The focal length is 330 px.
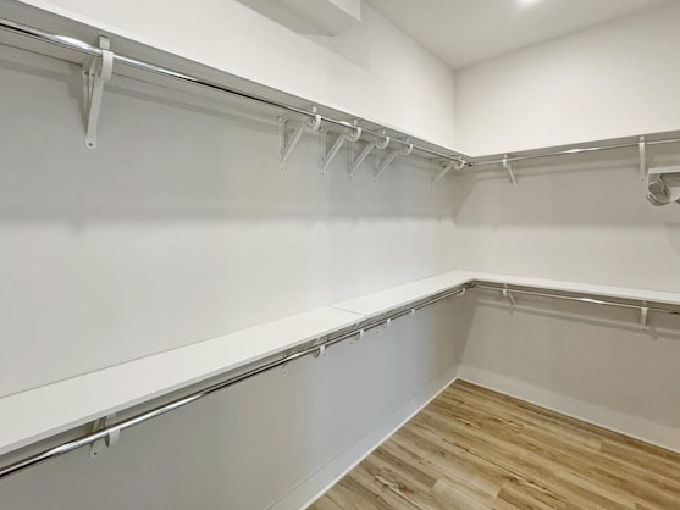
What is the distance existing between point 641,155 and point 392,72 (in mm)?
1572

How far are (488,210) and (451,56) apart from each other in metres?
1.26

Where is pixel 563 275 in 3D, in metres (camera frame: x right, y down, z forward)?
(1.61, 0.14, 2.34)

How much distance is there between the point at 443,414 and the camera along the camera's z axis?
2.47 meters

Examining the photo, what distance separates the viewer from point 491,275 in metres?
2.66

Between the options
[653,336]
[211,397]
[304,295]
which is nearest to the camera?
[211,397]

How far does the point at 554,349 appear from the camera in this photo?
2.44 metres

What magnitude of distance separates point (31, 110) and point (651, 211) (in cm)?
297

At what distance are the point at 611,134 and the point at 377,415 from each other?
2.35 meters

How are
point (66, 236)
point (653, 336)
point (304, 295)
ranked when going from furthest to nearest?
point (653, 336) → point (304, 295) → point (66, 236)

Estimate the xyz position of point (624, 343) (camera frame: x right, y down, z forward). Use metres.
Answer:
(1.89, 0.58, 2.16)

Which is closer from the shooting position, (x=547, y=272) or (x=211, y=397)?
(x=211, y=397)

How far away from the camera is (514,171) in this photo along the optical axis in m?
2.51

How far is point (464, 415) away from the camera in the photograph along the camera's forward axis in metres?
2.45

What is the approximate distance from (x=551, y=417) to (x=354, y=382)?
1536 millimetres

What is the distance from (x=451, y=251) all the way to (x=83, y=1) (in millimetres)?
2597

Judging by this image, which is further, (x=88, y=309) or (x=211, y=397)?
(x=211, y=397)

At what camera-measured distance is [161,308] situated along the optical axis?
3.97 ft

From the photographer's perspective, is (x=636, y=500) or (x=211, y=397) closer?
(x=211, y=397)

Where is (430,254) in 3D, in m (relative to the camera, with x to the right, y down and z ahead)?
(0.71, -0.01, 2.57)

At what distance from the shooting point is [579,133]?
2.19m

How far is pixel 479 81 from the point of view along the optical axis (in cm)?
262

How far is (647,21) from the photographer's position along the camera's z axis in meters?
1.91
